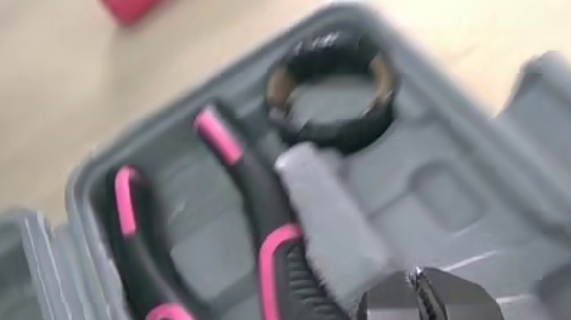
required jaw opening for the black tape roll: 4 cm
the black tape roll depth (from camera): 20 cm
